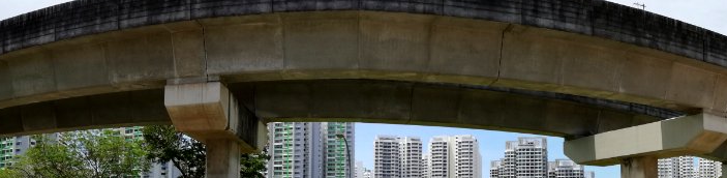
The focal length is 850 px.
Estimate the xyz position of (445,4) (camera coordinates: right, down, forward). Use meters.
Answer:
(1.79, -1.84, 18.53)

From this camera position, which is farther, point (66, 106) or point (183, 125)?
point (66, 106)

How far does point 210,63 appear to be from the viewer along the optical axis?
1997cm

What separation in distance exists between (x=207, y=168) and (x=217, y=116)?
3.36 m

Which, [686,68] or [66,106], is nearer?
[686,68]

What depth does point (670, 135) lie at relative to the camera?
25284mm

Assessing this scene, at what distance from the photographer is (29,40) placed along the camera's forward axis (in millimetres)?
21378

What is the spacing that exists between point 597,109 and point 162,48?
15.8m

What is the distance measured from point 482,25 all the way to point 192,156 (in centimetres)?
2678

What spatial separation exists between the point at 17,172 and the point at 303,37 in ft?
190

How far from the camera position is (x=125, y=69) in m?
20.8

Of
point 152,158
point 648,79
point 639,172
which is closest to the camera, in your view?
point 648,79

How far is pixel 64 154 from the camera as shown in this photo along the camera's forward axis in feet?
160

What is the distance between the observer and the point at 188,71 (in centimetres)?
2019

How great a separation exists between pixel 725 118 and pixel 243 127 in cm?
1387

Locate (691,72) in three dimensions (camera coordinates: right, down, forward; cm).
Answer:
(911, -45, 2342)

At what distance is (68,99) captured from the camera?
89.9 ft

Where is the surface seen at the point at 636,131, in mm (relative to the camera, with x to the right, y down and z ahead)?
(8603, 1351, 26531)

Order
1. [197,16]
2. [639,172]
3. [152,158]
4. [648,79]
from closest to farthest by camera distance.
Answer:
[197,16]
[648,79]
[639,172]
[152,158]

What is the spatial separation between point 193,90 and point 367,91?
22.5 ft

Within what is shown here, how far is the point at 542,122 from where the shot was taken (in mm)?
28209

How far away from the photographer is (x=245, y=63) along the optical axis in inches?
772

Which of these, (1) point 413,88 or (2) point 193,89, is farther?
(1) point 413,88
